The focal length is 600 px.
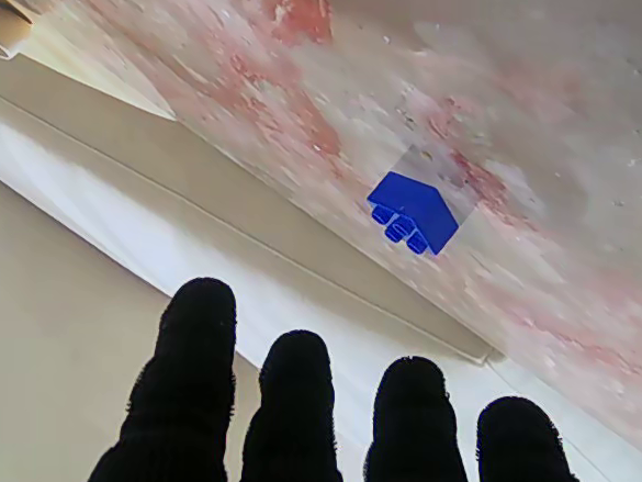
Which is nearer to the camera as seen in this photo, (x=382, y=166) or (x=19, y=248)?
(x=382, y=166)

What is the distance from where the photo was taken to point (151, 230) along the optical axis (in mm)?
498

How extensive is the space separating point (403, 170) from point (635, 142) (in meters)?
0.124

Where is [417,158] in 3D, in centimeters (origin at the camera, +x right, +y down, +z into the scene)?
(4.0, -3.5, 26.0)

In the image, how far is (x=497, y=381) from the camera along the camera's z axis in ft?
1.452

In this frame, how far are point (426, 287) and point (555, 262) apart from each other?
16.4 centimetres

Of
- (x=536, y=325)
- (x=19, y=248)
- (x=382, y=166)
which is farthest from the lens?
(x=19, y=248)

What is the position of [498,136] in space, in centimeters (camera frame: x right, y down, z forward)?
(5.8, -3.5, 20.6)

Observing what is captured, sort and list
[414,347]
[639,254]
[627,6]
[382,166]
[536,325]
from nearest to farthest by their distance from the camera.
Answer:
[627,6], [639,254], [382,166], [536,325], [414,347]

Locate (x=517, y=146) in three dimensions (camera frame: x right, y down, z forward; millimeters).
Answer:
(63, -31, 203)

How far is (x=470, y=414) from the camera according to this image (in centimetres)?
44.9

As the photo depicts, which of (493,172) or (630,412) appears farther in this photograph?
(630,412)

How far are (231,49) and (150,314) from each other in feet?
0.929

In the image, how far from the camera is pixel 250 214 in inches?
19.62

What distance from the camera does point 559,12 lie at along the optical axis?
0.144 meters

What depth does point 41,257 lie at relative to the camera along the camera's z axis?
0.519m

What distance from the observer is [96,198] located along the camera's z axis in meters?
0.504

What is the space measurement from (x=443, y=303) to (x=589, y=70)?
0.288 meters

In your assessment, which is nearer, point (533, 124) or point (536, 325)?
point (533, 124)

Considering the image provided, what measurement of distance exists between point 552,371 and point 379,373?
128 millimetres

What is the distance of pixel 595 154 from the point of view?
0.180m

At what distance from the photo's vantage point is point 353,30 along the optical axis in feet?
0.681

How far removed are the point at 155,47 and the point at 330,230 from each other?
19.0 cm
